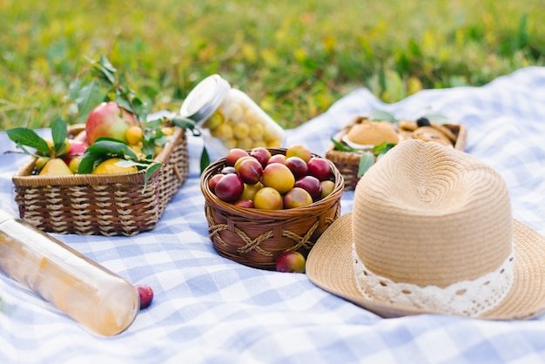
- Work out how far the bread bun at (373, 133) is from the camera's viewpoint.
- about 1.51 m
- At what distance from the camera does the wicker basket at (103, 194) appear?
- about 1.32 m
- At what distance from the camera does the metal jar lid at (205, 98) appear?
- about 1.52 m
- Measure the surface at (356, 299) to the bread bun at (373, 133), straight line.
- about 0.43 m
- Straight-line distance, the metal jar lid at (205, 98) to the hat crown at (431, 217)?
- about 0.56 m
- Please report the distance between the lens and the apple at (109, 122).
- about 1.43 m
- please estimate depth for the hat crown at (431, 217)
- about 1.07 m
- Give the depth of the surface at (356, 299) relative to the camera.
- about 1.14 m
